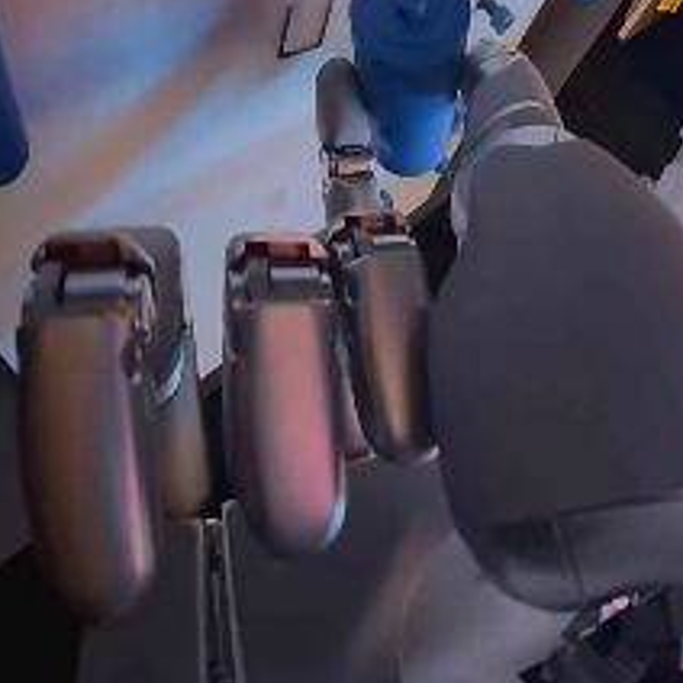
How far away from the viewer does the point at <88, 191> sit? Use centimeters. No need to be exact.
Roughly 13 centimeters.
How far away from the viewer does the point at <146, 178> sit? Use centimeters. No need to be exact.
Roughly 14 centimeters.
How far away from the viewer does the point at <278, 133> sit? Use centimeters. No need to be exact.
Roughly 18 centimeters.
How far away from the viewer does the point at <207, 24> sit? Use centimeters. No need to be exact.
Roughly 11 centimeters.
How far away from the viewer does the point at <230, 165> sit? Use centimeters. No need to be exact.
Roughly 17 centimeters.
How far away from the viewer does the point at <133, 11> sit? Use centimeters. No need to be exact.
Roughly 9 centimeters.
